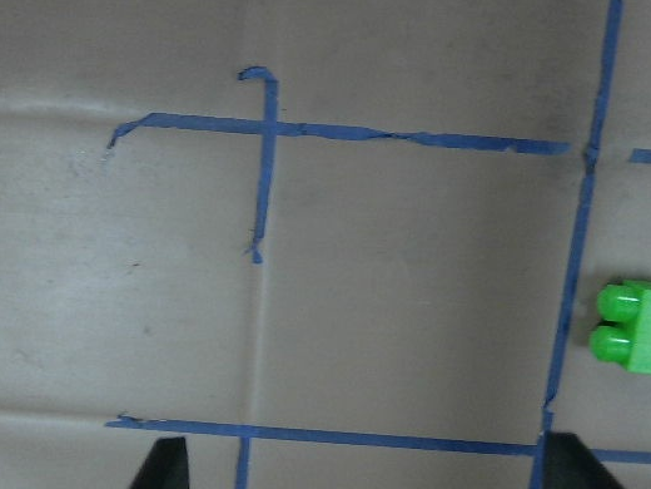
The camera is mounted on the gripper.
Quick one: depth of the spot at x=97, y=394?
18.0 inches
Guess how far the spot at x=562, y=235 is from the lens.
17.2 inches
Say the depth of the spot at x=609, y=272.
17.4 inches
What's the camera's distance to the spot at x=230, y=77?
16.3 inches
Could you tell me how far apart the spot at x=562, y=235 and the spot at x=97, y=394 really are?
15.0 inches
